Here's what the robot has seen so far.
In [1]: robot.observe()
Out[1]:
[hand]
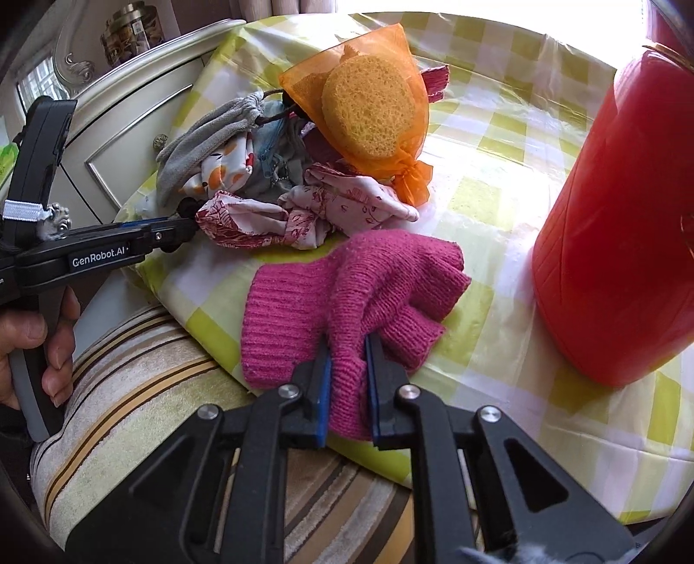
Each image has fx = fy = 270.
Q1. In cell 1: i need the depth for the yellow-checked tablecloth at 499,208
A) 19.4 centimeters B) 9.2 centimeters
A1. A) 19.4 centimeters

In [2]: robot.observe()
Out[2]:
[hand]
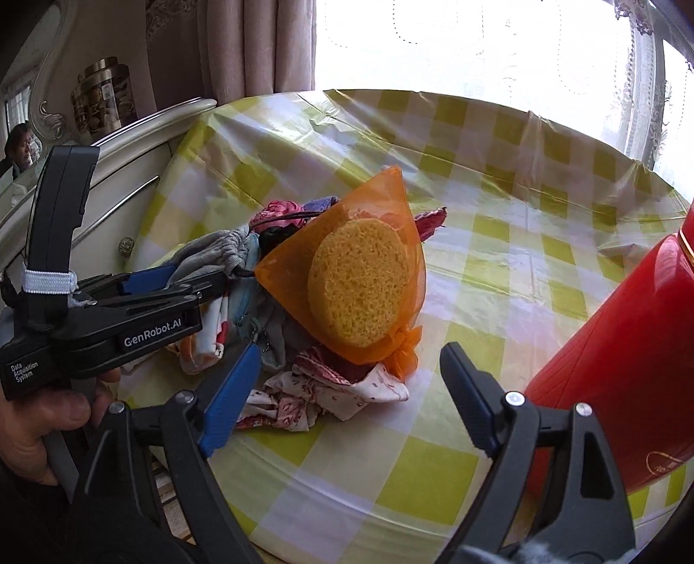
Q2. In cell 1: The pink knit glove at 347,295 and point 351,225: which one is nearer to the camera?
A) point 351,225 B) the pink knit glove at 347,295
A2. B) the pink knit glove at 347,295

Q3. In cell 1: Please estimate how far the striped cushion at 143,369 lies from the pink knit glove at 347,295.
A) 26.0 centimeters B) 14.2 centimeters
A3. B) 14.2 centimeters

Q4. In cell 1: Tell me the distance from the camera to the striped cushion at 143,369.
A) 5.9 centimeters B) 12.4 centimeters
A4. B) 12.4 centimeters

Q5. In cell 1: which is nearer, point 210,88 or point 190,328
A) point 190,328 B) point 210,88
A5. A) point 190,328

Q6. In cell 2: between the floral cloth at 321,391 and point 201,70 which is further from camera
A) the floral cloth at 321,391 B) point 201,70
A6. B) point 201,70

